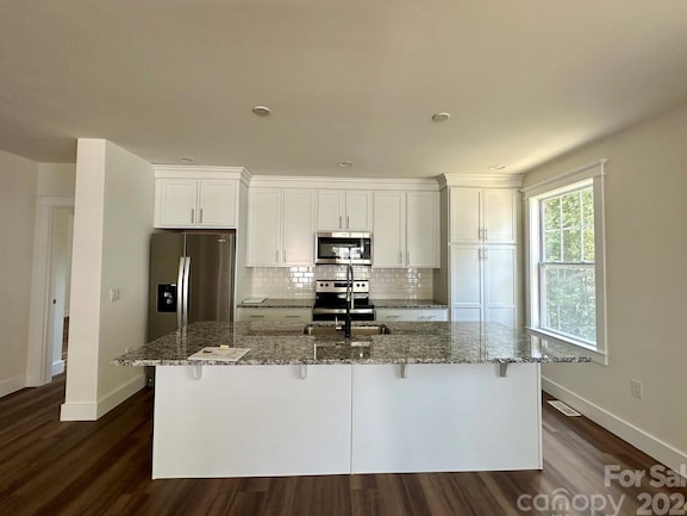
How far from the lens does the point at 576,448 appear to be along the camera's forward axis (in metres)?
2.47

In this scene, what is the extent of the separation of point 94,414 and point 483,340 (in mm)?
3215

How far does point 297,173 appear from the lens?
4.03 metres

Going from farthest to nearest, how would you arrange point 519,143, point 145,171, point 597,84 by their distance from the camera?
point 145,171
point 519,143
point 597,84

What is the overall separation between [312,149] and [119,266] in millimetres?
2136

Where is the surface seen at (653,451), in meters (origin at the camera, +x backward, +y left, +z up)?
(-2.37, -2.17, -1.35)

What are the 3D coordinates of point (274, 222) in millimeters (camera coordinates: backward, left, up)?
(-4216, 865, 454)

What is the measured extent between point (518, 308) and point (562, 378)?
2.91 ft

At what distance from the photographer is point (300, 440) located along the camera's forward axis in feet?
6.98

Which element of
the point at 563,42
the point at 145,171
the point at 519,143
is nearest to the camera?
the point at 563,42

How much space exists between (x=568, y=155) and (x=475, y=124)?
1.38 metres

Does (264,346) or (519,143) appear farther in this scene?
(519,143)

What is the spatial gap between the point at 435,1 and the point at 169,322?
3.66 meters

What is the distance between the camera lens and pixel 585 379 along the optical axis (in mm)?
3049

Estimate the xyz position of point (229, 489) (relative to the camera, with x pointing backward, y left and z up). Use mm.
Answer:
(-2019, 670, -1352)

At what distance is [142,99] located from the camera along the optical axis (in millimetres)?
2187

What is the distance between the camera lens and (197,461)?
211cm

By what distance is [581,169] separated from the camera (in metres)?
3.02

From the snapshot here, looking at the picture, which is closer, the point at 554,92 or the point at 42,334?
the point at 554,92

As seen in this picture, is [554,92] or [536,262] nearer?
[554,92]

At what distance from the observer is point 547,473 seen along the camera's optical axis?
216 cm

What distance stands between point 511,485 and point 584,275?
6.81 feet

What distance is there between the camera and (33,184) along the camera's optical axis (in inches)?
144
